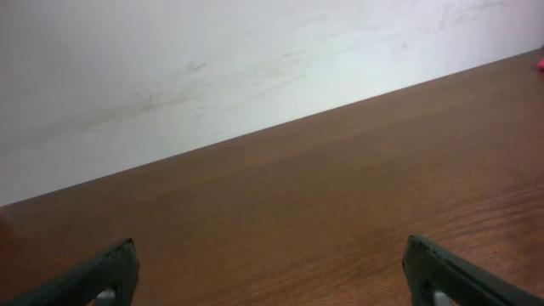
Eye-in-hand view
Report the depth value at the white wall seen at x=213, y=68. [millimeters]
Roughly 560 mm from the viewpoint.
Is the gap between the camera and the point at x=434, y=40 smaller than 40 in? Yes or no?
yes
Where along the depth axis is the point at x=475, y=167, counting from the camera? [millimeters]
Roughly 362 mm.
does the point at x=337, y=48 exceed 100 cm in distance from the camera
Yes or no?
no
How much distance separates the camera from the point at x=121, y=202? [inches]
Approximately 19.6 in.
